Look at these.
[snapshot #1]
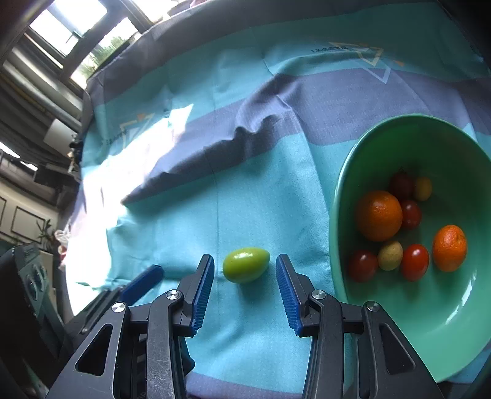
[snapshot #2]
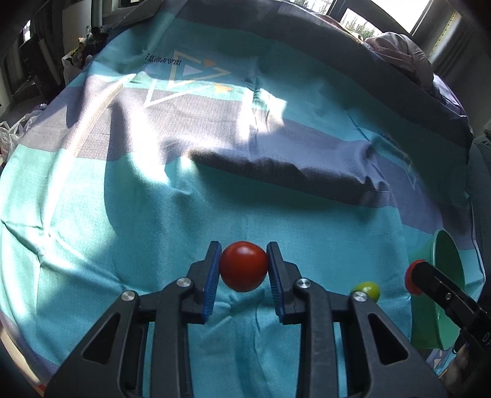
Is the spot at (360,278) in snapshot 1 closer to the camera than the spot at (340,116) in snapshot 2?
yes
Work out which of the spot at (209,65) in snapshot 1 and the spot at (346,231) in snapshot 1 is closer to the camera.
spot at (346,231) in snapshot 1
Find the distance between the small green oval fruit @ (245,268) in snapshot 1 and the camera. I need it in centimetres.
16.1
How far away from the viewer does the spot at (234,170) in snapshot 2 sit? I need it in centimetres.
18.5
